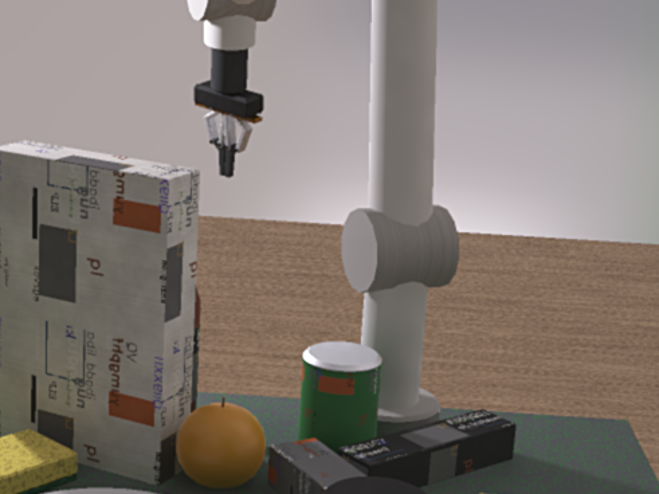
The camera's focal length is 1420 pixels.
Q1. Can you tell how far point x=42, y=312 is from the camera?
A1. Maybe 1.30 meters.

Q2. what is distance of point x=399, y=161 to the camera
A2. 1.35 meters or so.

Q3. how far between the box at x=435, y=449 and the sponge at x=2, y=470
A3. My estimate is 0.39 meters.

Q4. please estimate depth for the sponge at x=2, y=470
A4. The depth is 1.23 meters.

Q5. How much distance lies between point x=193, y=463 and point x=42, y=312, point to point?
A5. Looks like 0.20 meters.

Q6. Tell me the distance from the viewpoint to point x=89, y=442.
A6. 1.30 meters, roughly.

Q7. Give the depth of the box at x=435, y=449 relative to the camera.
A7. The camera is 1.32 meters from the box at x=435, y=449.

